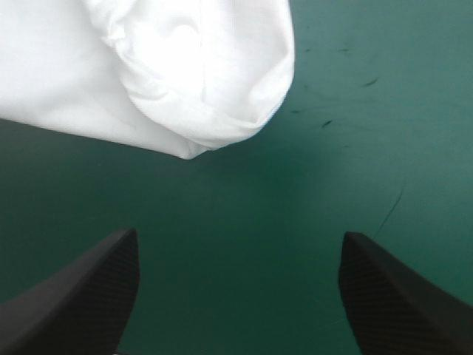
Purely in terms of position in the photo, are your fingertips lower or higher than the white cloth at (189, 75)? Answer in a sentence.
The fingertips are lower in the photo.
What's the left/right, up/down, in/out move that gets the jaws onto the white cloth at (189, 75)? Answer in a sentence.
The arm brings its fingertips to the white cloth at (189, 75) by translating the gripper 27 millimeters to the left, 46 millimeters up and 101 millimeters forward.
